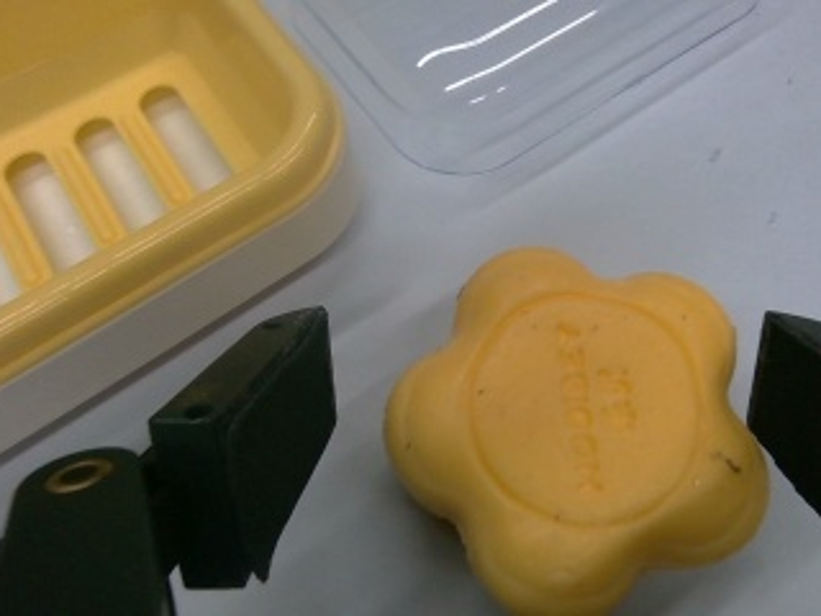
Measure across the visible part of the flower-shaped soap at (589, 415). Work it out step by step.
Physical size ≈ 5.8 cm
Edges: (415, 497), (731, 350)
Size in the image = sqrt((731 - 415)^2 + (497 - 350)^2) = 349 px
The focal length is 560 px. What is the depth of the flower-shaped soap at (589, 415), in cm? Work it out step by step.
Depth = focal length * physical size / size in the image = 560 * 5.8 / 349 = 9.3 cm
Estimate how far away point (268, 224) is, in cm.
10.6
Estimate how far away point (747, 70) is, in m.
0.16
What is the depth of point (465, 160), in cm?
14.6
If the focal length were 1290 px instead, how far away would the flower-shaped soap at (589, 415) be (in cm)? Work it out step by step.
Depth = focal length * physical size / size in the image = 1290 * 5.8 / 349 = 21.4 cm
